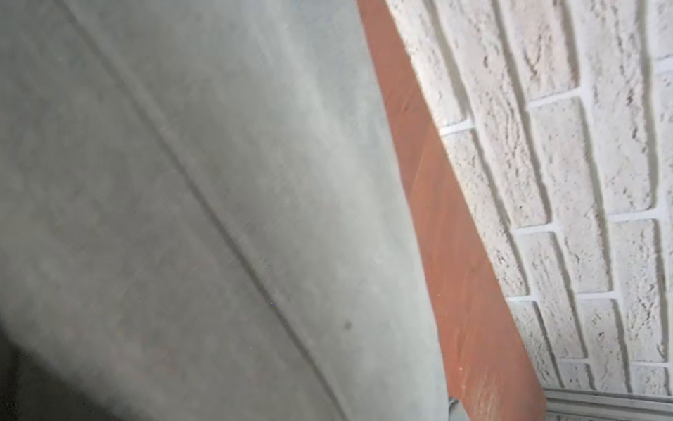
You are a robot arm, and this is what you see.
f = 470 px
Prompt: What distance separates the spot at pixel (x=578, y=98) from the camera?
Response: It's about 51.0 centimetres away.

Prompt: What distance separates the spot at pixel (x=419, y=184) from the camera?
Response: It's about 46.1 centimetres away.

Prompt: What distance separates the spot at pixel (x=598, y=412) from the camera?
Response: It's about 84.6 centimetres away.

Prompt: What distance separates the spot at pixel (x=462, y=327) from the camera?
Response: It's about 52.9 centimetres away.

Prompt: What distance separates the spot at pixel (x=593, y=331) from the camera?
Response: It's about 74.6 centimetres away.

